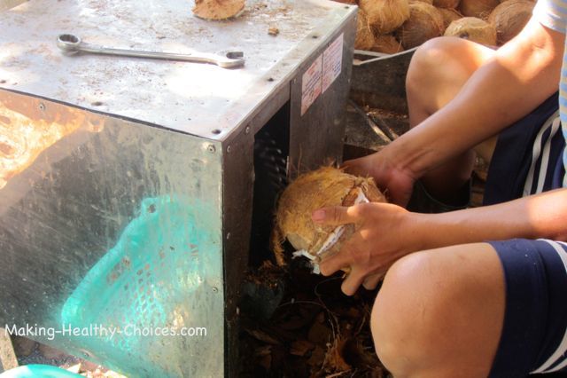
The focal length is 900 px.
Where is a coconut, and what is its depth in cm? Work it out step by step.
Location: (313, 200)
Edges: (274, 250), (364, 177)
Apparent size = √((364 - 274)² + (250 - 177)²) = 116 px
Physical size ≈ 12.0 cm
Distance = focal length × physical size / apparent size = 900 × 12.0 / 116 = 93.1 cm
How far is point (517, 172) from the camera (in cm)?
98.5
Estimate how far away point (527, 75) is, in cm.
99.8
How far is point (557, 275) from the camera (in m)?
0.78
